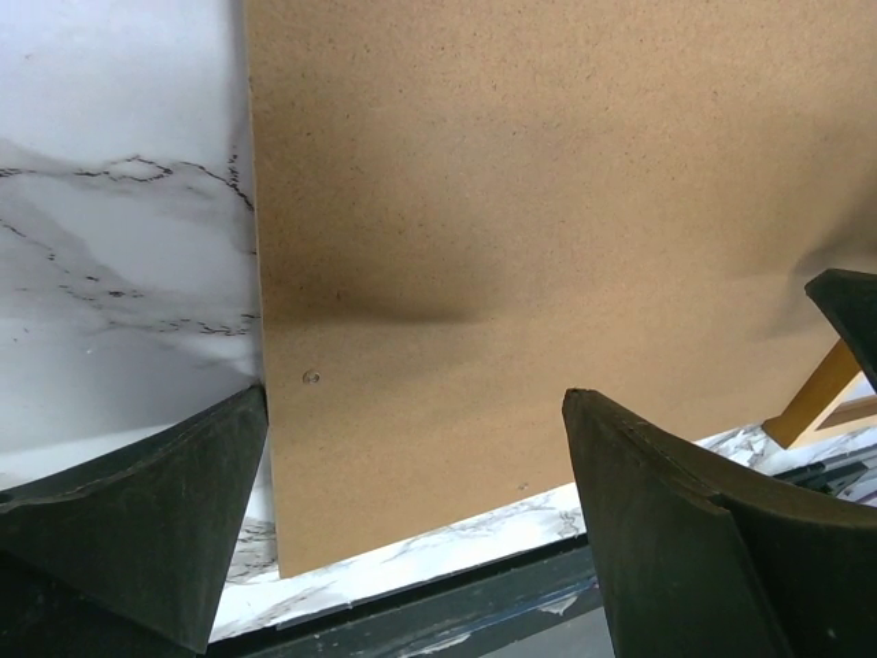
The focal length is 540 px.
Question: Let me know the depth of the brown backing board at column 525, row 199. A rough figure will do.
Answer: 141 mm

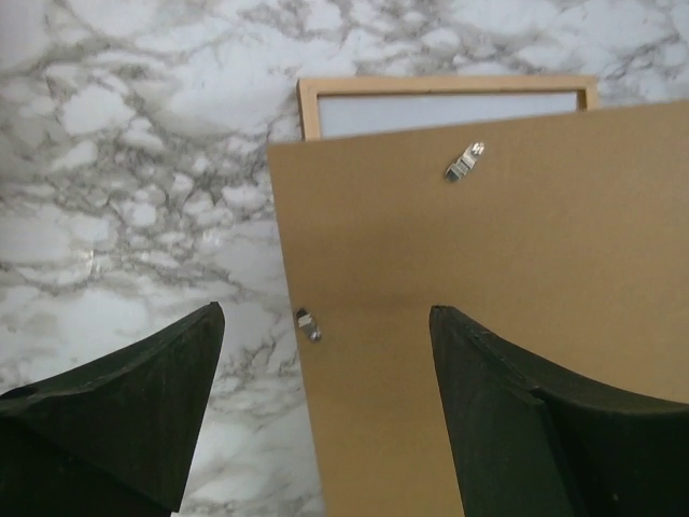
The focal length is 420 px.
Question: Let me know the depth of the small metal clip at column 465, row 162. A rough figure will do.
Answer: 207 mm

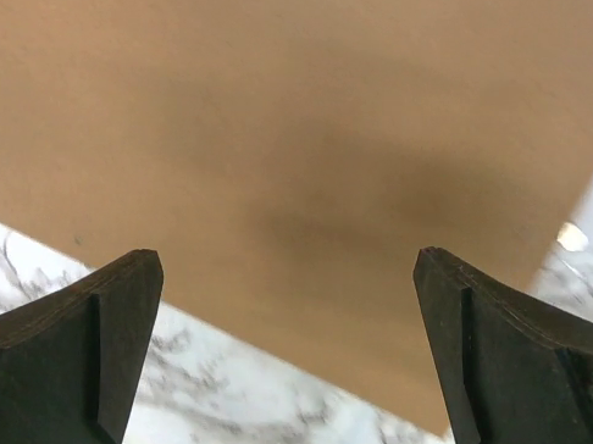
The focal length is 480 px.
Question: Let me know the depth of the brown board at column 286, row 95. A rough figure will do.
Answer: 182 mm

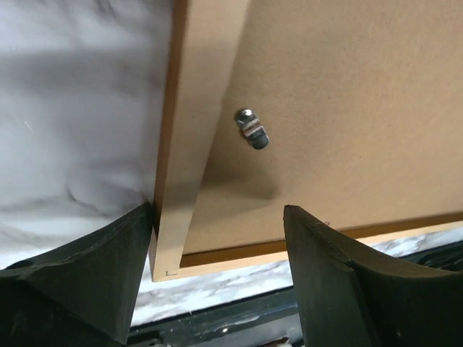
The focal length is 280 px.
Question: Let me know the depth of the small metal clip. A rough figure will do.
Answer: 118 mm

